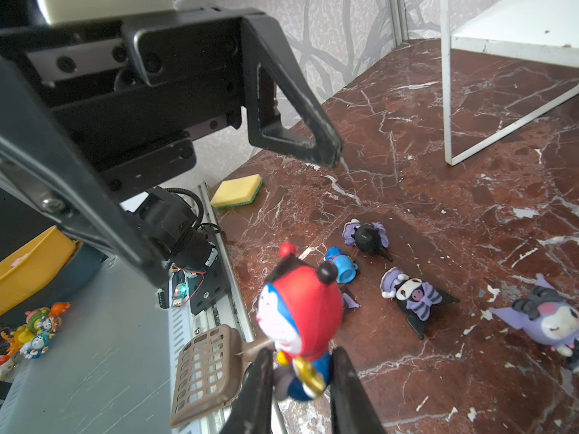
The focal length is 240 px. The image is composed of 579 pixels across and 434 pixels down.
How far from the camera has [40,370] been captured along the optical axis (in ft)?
1.653

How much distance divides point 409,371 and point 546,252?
6.90 inches

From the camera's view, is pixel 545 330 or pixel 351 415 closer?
pixel 351 415

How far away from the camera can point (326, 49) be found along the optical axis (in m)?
0.695

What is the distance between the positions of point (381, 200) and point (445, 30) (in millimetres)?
201

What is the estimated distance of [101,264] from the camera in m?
0.684

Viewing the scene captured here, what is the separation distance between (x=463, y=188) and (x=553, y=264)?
0.404 feet

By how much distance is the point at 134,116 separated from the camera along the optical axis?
12.2cm

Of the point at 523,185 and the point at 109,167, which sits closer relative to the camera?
the point at 109,167

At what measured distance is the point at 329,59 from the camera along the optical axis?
0.710 m

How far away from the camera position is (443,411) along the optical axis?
7.78 inches

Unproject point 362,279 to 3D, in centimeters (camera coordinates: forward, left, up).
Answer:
(30.5, -9.3, -7.4)

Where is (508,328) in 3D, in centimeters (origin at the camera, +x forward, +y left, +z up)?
(21.0, -19.7, -9.3)

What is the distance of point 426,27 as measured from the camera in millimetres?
670

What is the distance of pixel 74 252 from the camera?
0.624 meters

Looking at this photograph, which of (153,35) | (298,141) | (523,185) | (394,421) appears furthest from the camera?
(523,185)

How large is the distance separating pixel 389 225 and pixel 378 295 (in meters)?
0.099
